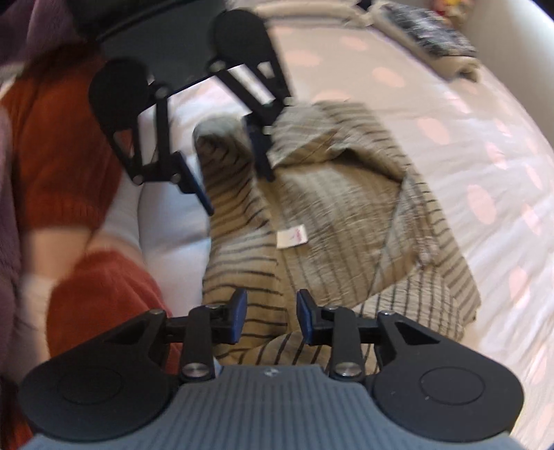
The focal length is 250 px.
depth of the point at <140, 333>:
7.6 cm.
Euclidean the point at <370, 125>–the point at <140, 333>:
32.5 cm.
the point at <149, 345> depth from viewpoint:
6.3 cm.
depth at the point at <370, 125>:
29.4 cm.
